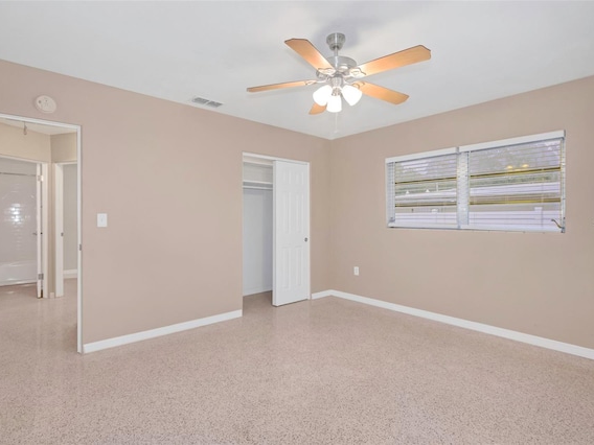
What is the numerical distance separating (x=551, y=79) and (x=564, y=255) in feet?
5.19

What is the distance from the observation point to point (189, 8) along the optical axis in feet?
6.66

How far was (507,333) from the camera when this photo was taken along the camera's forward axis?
3456 millimetres

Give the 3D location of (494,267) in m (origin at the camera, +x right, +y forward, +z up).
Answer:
(2.05, 3.57, -0.47)

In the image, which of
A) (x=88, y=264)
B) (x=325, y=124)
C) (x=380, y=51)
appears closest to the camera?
(x=380, y=51)

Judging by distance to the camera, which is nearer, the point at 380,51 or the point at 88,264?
the point at 380,51

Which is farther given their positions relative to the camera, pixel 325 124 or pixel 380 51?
pixel 325 124

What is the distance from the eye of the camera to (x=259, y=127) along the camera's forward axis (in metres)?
4.38

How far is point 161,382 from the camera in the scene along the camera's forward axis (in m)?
2.54

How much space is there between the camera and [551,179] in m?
3.25

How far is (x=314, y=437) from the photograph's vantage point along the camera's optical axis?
194 cm

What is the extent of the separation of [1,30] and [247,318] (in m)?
3.36

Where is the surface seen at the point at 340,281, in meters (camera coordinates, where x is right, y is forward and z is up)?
(0.66, 5.17, -0.89)

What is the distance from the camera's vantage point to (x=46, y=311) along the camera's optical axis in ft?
14.2

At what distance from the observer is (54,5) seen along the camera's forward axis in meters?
2.01

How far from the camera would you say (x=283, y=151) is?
15.3 feet

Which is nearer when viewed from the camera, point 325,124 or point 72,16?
point 72,16

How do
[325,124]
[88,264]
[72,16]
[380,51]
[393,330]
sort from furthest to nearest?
[325,124], [393,330], [88,264], [380,51], [72,16]

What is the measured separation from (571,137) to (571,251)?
1026 millimetres

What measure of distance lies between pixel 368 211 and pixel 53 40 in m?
3.77

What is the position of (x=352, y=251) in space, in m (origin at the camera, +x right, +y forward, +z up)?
(0.82, 4.98, -0.42)

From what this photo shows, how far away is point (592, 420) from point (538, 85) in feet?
8.96

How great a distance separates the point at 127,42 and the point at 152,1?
577 mm
